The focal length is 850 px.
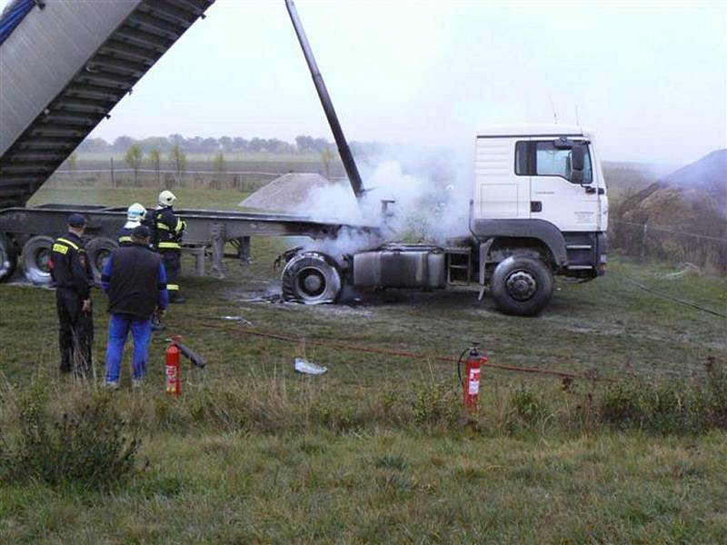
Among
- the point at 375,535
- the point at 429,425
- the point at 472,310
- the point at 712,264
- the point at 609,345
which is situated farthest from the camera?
the point at 712,264

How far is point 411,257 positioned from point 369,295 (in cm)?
150

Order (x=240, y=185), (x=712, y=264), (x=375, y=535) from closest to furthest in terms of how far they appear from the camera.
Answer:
(x=375, y=535)
(x=712, y=264)
(x=240, y=185)

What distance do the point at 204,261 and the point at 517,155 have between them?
209 inches

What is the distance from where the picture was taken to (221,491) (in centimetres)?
478

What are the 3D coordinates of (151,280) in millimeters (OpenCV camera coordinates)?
(-2080, 76, 8297)

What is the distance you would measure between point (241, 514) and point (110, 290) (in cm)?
443

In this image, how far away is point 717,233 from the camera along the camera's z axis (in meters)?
20.0

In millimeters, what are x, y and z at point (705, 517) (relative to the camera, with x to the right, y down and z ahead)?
(1732, 1240, 4285)

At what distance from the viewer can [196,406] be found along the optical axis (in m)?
6.55

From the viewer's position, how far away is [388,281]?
42.8ft

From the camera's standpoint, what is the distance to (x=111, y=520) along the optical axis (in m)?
4.31

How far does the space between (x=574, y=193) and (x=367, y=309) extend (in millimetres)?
3568

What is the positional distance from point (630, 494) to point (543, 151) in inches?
332

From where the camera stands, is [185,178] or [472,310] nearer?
[472,310]

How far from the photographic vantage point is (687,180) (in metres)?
23.9

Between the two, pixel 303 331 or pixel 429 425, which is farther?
pixel 303 331

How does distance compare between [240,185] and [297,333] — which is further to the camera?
[240,185]

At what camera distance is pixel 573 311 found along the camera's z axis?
1335 cm

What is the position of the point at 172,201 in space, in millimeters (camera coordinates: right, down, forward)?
(-2903, -1083, 12844)

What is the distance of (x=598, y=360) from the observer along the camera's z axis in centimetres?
1010

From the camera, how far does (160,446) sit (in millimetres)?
5754

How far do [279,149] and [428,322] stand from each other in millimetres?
65567
